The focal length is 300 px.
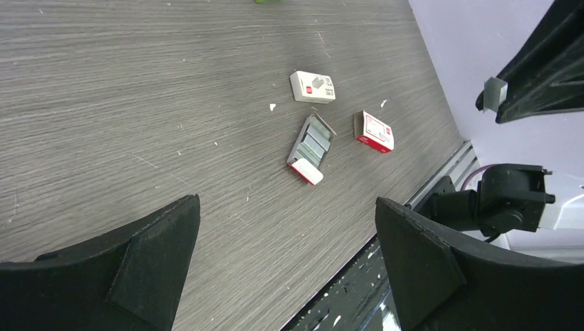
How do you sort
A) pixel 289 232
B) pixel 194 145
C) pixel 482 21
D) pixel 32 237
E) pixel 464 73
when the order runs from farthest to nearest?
pixel 464 73 > pixel 482 21 > pixel 289 232 > pixel 194 145 > pixel 32 237

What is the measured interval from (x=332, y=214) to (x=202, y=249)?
15.7 cm

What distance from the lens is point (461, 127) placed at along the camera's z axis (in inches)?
27.49

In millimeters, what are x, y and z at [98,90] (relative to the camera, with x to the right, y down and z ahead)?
(-137, -54, 209)

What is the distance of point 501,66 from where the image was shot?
1.997ft

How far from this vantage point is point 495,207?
392mm

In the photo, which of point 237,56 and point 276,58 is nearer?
point 237,56

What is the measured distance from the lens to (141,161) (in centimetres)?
21.7

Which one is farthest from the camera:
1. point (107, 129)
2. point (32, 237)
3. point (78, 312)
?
point (107, 129)

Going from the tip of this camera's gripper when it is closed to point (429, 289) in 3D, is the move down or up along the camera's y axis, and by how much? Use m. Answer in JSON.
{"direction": "down", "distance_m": 0.020}

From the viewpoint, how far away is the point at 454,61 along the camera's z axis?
2.159 feet

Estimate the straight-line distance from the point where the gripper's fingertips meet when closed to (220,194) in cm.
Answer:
11.8

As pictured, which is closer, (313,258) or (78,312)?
(78,312)

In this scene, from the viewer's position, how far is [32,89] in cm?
18.4

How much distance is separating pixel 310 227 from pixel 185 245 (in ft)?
0.636

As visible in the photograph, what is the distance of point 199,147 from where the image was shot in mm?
249

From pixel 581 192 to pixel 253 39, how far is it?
0.422m

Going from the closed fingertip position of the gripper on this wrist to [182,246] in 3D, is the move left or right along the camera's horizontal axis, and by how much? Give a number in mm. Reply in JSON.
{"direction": "left", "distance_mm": 44}

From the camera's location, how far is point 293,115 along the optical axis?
33.3 centimetres

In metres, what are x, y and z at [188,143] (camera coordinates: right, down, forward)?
(-0.084, -0.019, 0.243)

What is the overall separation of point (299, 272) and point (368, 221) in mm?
130

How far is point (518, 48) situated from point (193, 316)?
2.370 feet

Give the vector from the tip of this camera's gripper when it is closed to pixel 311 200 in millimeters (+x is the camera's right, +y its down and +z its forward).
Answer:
(24, 17, 170)

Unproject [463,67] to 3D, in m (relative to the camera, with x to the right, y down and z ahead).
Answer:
(0.379, -0.222, 0.652)

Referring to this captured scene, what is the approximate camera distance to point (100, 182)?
197mm

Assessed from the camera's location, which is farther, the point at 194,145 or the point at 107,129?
the point at 194,145
